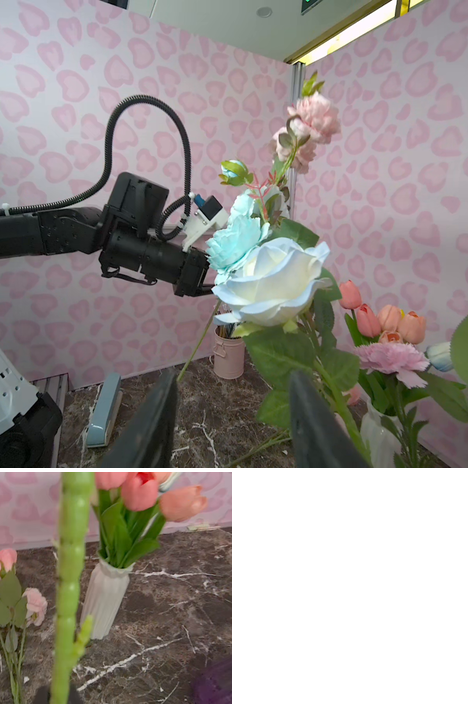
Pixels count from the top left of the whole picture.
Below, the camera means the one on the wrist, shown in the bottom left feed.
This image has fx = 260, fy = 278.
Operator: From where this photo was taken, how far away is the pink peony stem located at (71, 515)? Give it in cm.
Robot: 5.4
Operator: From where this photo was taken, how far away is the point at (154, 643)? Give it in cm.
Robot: 54.2
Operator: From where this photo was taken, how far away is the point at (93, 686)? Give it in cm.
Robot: 46.1
